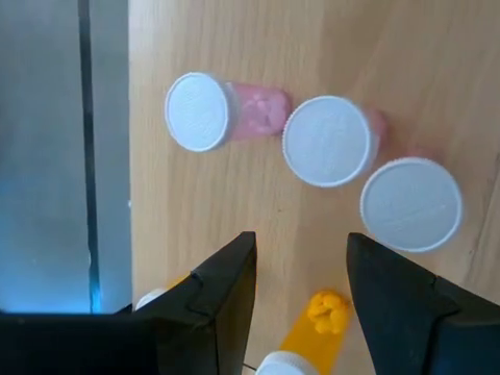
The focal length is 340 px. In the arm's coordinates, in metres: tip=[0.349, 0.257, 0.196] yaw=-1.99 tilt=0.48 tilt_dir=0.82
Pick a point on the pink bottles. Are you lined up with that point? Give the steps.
Pink bottles: pixel (329, 141)
Spot straight below the gripper: (352, 209)
Error right in the picture ≈ 0.008 m, after correcting for the viewing angle (in raw pixels, the point is left of the landing spot)
Error up in the picture ≈ 0.034 m
Picture right, in the arm's axes = (cos(yaw), sin(yaw)) = (cos(-1.99), sin(-1.99)) = (-0.407, -0.913)
Picture up, in the arm's axes = (-sin(yaw), cos(yaw)) = (0.913, -0.407)
Move = error right × picture right + error up × picture up = 0.008 × (-0.407, -0.913) + 0.034 × (0.913, -0.407) = (0.028, -0.021) m
Target = tip + move = (0.349, 0.257) + (0.028, -0.021) = (0.377, 0.236) m
Length of the move = √(0.028² + (-0.021)²) = 0.035 m
Lined up (within 0.02 m)? 0.035 ≥ 0.02, so no
